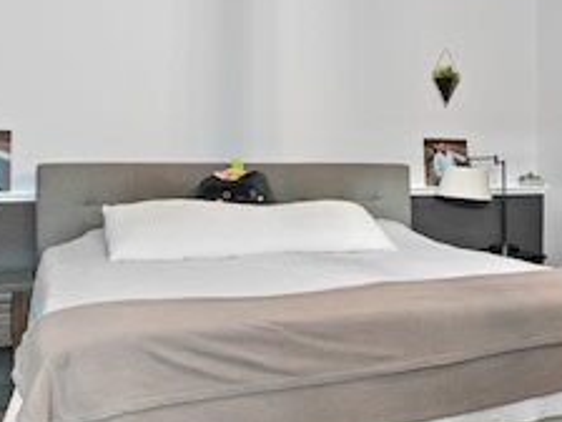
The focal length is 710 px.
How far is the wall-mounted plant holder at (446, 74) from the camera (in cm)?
481.2
